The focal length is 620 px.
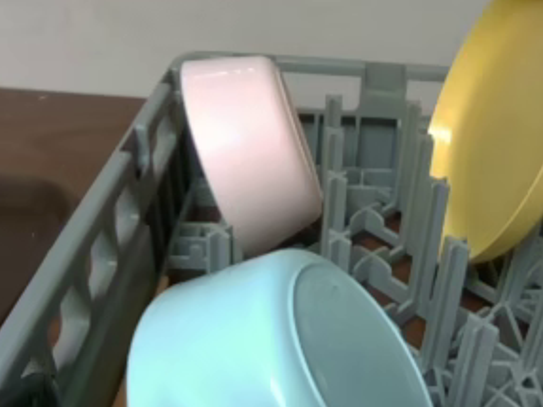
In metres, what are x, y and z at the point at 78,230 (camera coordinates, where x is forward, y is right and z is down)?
(0.263, -0.077, 0.011)

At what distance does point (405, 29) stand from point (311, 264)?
41.6 centimetres

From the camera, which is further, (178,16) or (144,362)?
(178,16)

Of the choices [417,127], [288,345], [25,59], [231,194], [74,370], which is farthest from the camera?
[25,59]

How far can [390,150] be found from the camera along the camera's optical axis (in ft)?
1.542

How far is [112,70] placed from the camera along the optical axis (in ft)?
2.029

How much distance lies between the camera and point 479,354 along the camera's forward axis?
0.227 meters

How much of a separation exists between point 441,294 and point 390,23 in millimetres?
355

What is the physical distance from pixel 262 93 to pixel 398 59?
29.4cm

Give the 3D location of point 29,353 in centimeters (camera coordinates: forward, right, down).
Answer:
(21.1, -7.7, 4.8)

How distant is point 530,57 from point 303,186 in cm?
16.3

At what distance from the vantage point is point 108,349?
0.933 feet

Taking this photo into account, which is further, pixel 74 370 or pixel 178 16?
pixel 178 16

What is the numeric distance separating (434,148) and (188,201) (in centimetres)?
17.2

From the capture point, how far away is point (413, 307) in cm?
35.2

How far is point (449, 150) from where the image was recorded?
0.410 metres

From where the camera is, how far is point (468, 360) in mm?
230

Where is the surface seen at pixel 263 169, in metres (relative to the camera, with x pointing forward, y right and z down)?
(0.316, -0.003, -0.017)

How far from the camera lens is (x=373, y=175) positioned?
47.5cm

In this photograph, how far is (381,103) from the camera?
1.493 ft

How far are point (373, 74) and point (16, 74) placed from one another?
0.370 m

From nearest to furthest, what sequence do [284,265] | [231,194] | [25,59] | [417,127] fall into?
[284,265] < [231,194] < [417,127] < [25,59]

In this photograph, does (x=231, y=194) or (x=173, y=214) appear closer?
(x=231, y=194)
